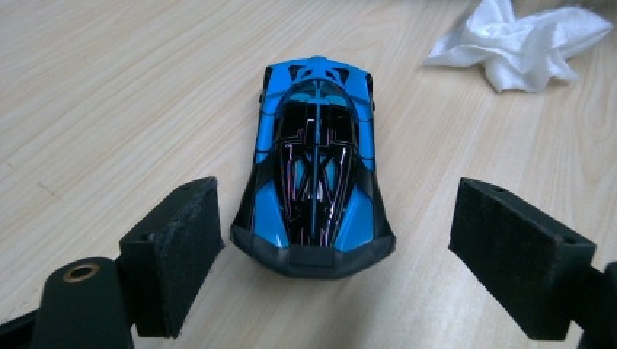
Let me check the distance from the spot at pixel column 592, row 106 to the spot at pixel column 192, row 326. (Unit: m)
Estimated: 0.288 m.
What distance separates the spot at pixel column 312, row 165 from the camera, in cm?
Somewhere near 14.7 cm.
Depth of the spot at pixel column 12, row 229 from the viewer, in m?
Maybe 0.161 m.
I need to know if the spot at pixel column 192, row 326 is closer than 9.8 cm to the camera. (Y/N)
N
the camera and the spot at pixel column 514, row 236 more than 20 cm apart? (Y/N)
N
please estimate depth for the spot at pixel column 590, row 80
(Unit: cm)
I'd estimate 23.5 cm.
